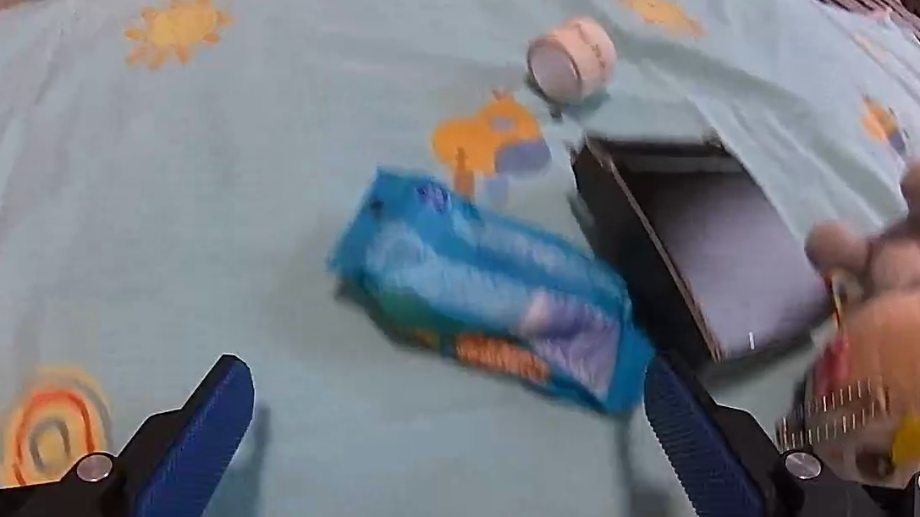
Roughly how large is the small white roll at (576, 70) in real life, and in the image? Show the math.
Physical size: about 3.3 cm
Opposite edges: (552, 28), (592, 97)
Size in the image = sqrt((592 - 552)^2 + (97 - 28)^2) = 80 px
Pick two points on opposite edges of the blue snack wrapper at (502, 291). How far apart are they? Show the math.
Physical size: about 4.6 cm
Opposite edges: (468, 366), (534, 226)
Size in the image = sqrt((534 - 468)^2 + (366 - 226)^2) = 155 px
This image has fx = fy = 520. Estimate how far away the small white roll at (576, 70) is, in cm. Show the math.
Depth = focal length * physical size / size in the image = 520 * 3.3 / 80 = 21.4 cm
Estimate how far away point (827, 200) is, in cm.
19.9
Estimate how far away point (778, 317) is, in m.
0.132
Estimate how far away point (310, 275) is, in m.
0.154
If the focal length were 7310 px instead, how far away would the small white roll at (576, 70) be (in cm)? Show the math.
Depth = focal length * physical size / size in the image = 7310 * 3.3 / 80 = 301.5 cm
